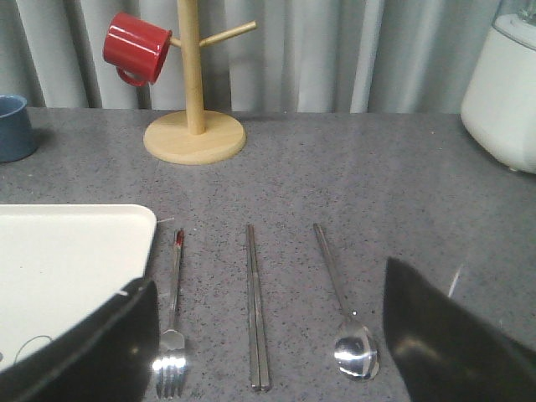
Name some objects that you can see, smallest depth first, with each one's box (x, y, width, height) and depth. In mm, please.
- metal chopstick: [246, 224, 25, 167], 316 mm
- silver fork: [152, 229, 36, 170], 323 mm
- silver spoon: [313, 224, 66, 156], 339 mm
- white tray: [0, 205, 156, 166], 405 mm
- red mug: [103, 13, 69, 73], 515 mm
- wooden mug rack: [144, 0, 112, 165], 600 mm
- gray curtain: [0, 0, 498, 113], 655 mm

